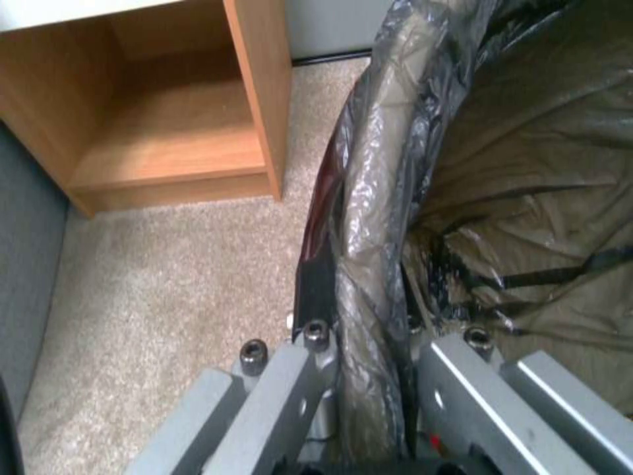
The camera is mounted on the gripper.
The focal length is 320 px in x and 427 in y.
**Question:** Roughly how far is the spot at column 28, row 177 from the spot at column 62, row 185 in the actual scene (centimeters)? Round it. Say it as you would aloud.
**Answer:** Five centimetres

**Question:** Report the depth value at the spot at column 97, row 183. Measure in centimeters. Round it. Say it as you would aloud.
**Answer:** Fifty-eight centimetres

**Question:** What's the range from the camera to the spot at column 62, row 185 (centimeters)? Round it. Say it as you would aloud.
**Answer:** Fifty-seven centimetres

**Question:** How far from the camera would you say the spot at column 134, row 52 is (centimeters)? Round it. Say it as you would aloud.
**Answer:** Seventy-three centimetres

